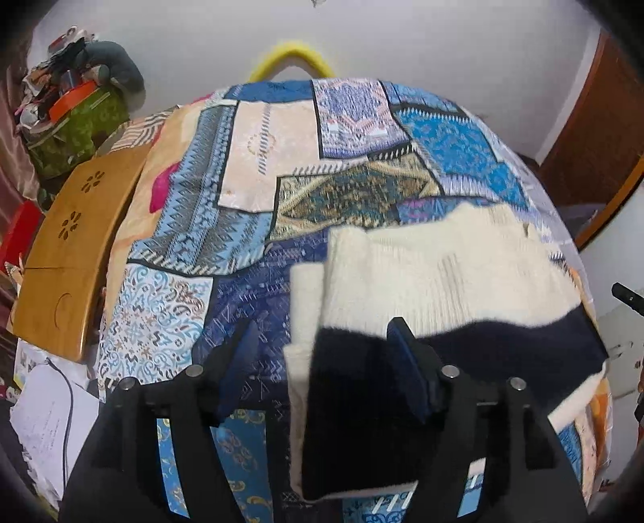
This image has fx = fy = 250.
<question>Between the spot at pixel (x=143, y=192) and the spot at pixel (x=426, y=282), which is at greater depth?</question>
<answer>spot at pixel (x=143, y=192)</answer>
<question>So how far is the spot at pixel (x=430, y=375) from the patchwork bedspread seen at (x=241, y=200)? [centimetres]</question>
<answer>35.1</answer>
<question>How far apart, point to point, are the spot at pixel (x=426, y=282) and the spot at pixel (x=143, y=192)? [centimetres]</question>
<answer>45.9</answer>
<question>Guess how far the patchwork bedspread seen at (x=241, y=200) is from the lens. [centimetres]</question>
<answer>35.7</answer>
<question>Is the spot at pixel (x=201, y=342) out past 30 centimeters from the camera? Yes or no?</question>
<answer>No</answer>
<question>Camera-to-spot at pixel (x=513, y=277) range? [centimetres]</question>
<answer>18.7</answer>
